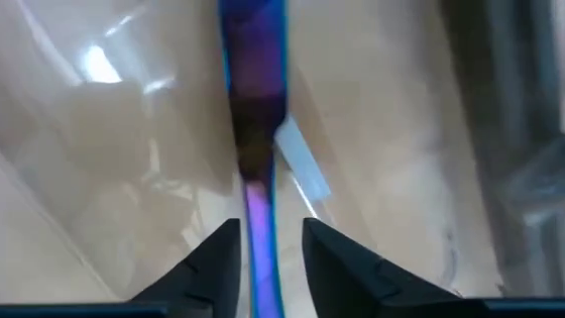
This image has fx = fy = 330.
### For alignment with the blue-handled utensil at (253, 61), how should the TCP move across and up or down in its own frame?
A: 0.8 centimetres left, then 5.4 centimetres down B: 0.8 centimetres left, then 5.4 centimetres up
B

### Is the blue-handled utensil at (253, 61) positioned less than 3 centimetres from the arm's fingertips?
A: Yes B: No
B

